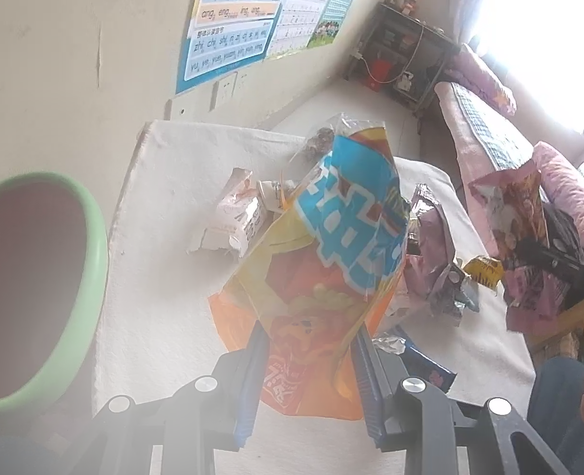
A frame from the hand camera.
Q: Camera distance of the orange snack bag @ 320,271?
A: About 0.091m.
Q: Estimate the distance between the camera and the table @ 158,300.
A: About 0.222m from the camera.
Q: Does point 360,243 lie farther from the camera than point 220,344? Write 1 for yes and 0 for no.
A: 0
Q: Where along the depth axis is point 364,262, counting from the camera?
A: I'd estimate 0.087m.
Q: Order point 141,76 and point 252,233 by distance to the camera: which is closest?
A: The nearer one is point 252,233.
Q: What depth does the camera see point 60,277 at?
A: 0.272m from the camera.
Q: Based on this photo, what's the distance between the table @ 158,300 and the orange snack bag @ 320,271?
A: I get 0.183m.
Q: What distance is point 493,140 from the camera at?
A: 0.842m or so.
